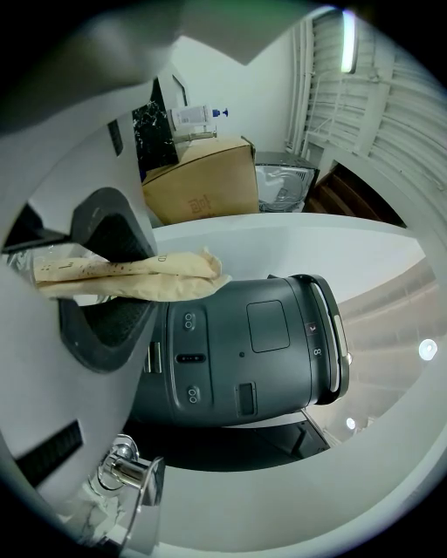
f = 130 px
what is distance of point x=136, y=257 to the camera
8.5 cm
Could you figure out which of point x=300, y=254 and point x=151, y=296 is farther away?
point x=300, y=254
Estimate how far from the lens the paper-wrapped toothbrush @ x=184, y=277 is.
8.7 cm
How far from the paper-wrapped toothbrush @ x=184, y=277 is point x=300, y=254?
72.3 cm
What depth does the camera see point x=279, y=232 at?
49.4 cm
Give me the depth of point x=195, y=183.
42.6 cm
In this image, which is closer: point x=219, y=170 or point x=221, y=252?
point x=219, y=170
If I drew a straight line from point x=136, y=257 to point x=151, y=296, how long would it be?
3.0 cm
